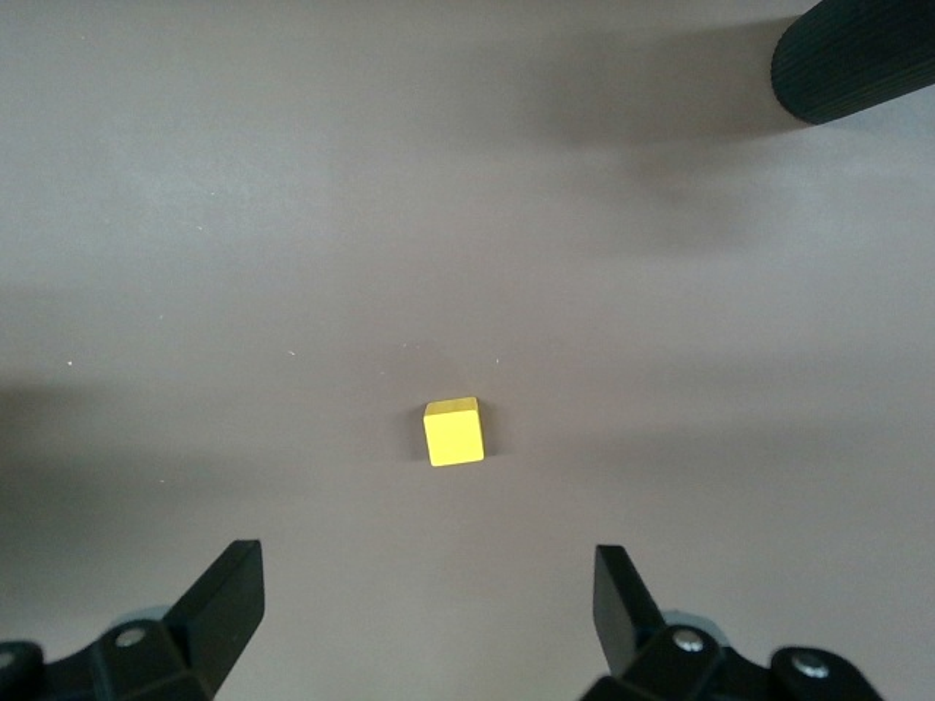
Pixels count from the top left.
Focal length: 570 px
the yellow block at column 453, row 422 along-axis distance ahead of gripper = 34.4 cm
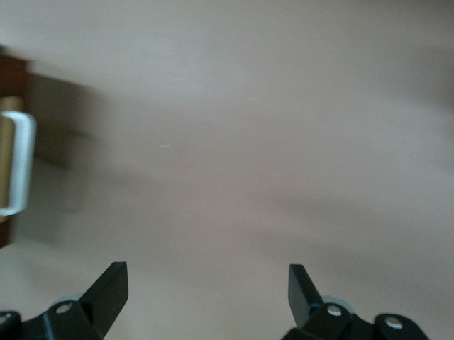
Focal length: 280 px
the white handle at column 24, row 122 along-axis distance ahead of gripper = 26.2 cm
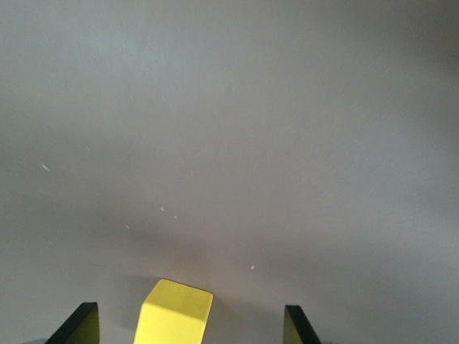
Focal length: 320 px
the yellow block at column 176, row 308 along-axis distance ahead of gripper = 6.9 cm
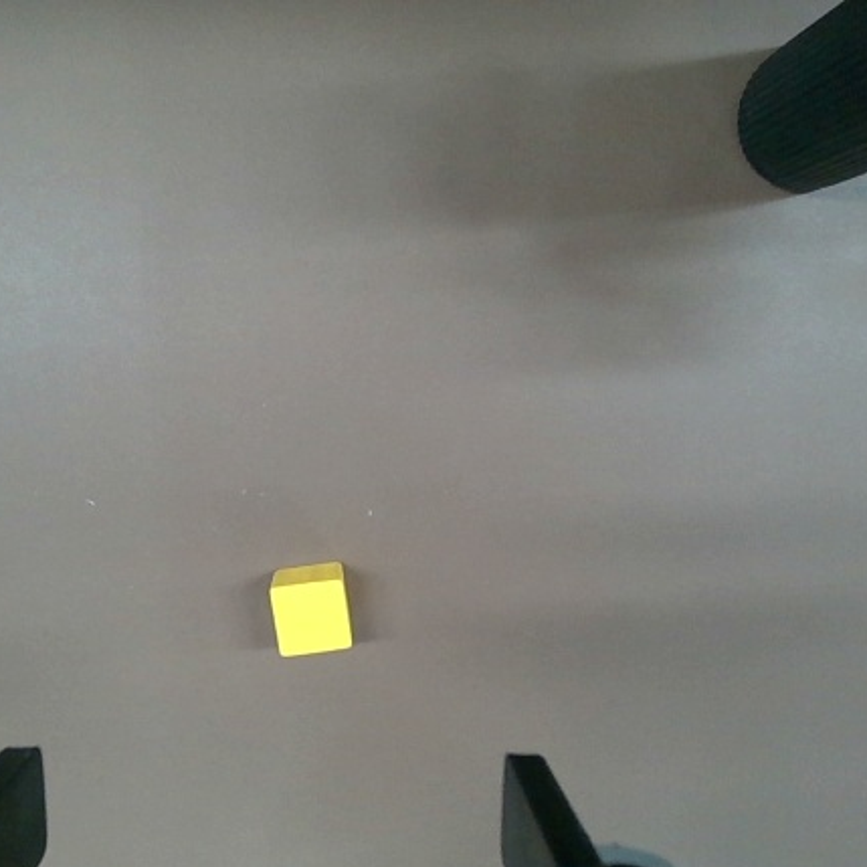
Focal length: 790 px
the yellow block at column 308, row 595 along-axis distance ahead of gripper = 35.1 cm
